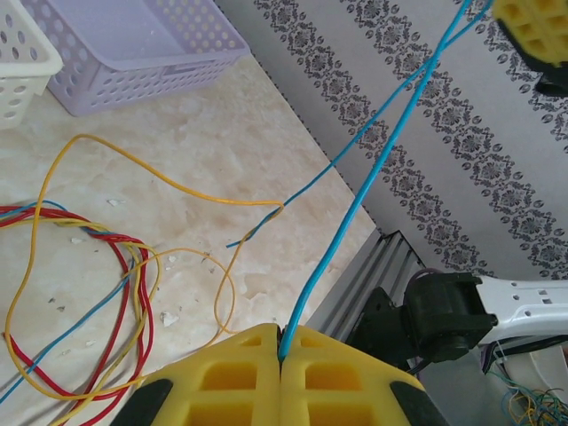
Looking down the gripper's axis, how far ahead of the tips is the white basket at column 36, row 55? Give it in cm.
20.5 cm

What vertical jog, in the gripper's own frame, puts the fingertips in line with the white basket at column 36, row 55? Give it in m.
0.067 m up

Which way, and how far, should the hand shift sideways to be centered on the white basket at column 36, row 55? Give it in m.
0.177 m to the left

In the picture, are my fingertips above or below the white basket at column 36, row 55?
below

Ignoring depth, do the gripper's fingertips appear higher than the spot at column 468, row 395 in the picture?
yes

